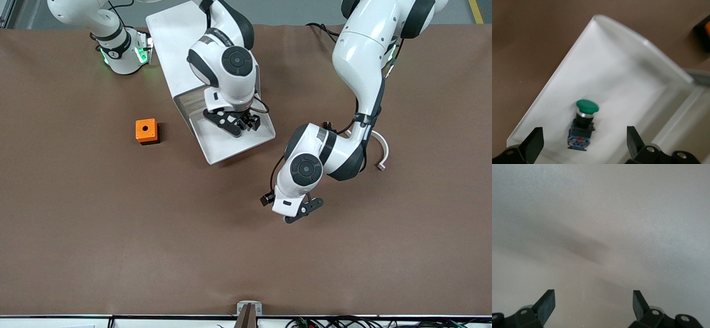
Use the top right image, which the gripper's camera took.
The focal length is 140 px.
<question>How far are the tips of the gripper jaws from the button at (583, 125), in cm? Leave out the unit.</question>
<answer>7.6</answer>
